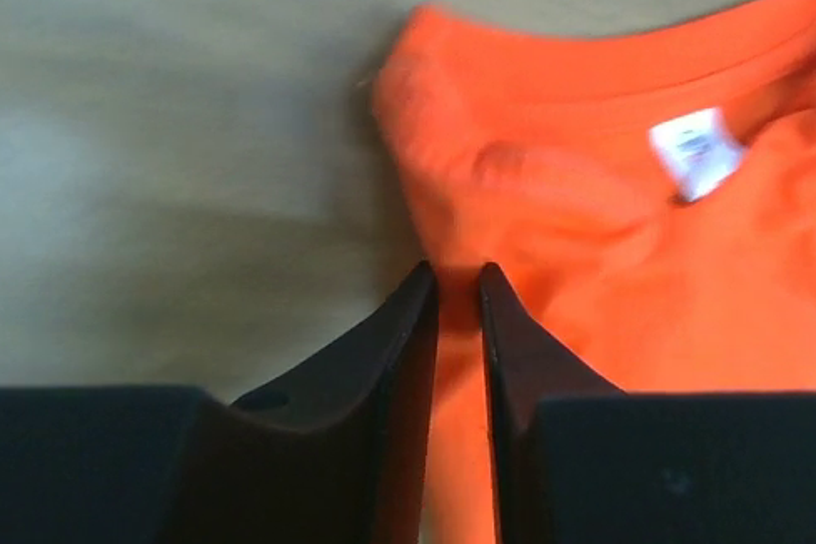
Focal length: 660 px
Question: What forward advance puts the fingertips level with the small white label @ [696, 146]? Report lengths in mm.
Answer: 59

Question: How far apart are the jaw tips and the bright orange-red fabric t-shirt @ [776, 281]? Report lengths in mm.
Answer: 132

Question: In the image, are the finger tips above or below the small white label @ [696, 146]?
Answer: below

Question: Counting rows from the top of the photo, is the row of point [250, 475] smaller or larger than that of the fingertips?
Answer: larger

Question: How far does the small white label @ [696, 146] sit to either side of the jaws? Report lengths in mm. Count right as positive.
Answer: 73

